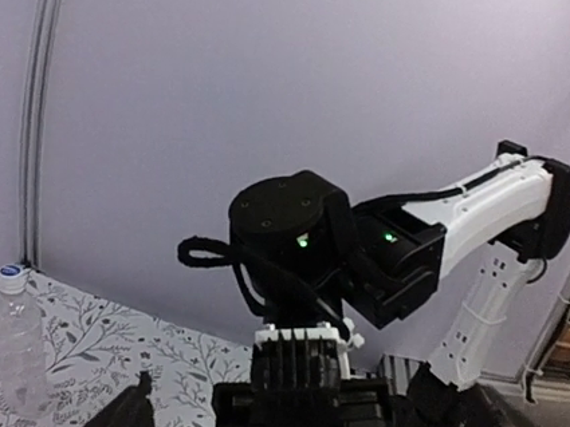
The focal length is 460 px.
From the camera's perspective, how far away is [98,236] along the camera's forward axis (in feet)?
2.70

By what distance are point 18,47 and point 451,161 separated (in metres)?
0.75

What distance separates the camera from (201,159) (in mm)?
744

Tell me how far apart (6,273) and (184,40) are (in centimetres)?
44.7

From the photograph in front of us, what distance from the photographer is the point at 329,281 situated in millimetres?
288

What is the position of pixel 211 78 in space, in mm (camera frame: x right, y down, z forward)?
(-118, -213, 698)

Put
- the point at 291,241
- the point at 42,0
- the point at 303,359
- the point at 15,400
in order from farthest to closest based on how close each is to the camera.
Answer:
the point at 42,0 > the point at 15,400 > the point at 291,241 > the point at 303,359

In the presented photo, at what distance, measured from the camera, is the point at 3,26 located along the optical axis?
0.61 meters

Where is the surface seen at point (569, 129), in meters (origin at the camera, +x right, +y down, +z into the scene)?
(0.458, -0.130, 0.631)

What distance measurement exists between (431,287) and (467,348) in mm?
248

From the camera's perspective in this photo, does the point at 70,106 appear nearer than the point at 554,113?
No

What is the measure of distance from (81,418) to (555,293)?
0.79 meters

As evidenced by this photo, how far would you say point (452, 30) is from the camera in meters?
0.62

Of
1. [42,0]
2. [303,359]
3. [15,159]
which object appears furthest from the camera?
[15,159]

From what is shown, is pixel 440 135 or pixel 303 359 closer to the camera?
pixel 303 359

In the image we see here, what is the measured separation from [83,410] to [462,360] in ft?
1.63

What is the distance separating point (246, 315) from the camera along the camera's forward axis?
0.82 meters

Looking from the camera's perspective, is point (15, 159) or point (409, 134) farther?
point (15, 159)

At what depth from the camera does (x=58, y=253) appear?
85.6 cm

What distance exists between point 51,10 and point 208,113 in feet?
1.17

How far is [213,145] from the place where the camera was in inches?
28.83

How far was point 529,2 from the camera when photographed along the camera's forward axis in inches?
22.85

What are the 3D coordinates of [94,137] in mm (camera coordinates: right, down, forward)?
(-341, -132, 763)
